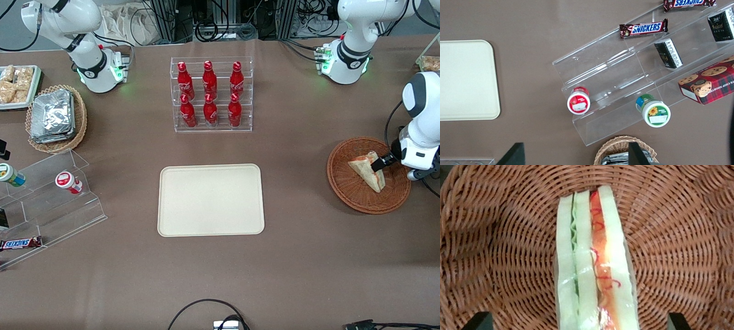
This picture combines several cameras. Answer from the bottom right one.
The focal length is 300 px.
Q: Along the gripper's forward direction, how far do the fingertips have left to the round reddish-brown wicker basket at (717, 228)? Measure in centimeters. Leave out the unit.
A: 11.4
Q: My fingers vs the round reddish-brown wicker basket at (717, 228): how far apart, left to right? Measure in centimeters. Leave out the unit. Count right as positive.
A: 11.6
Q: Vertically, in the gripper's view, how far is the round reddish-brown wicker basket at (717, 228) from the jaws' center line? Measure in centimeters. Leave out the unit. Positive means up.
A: 3.0
